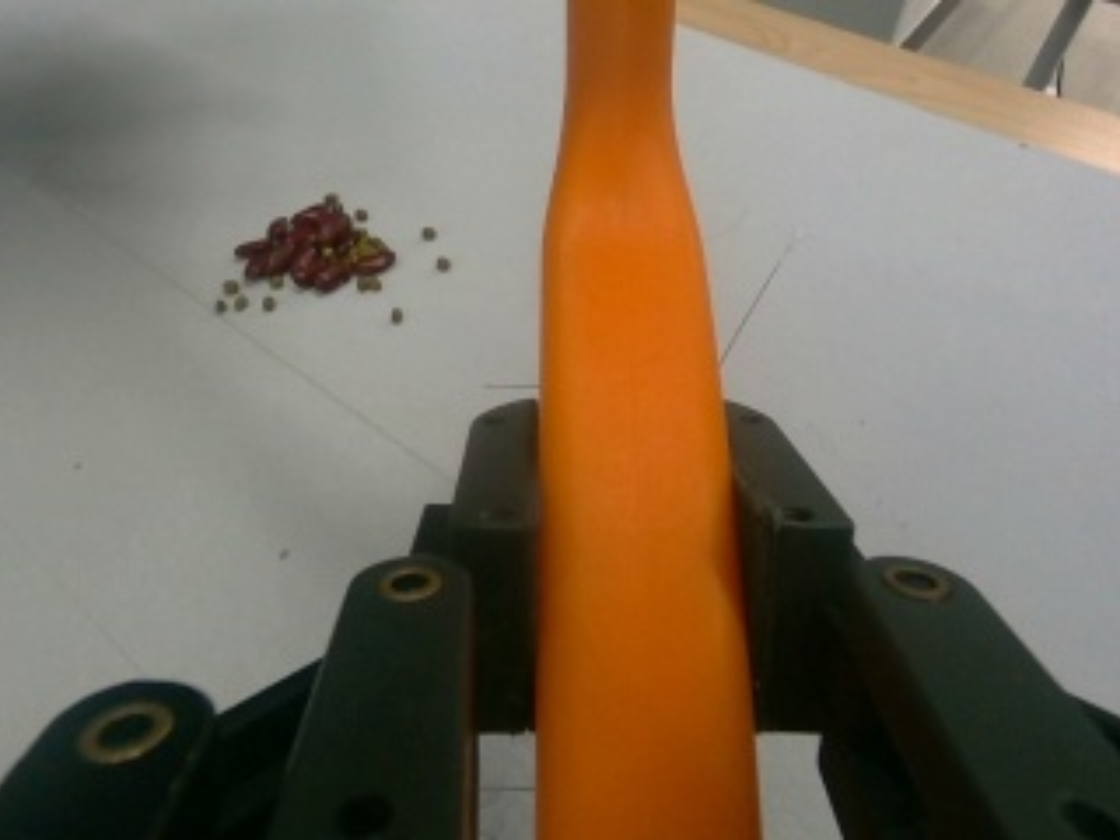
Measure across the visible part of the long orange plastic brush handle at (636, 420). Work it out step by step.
Physical size ≈ 2.2 cm
Edge pixels: (545, 424), (723, 417)
Size in pixels = √((723 - 545)² + (424 - 417)²) = 178 px
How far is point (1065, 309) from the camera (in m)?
0.28
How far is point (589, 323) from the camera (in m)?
0.10
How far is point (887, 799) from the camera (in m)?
0.06
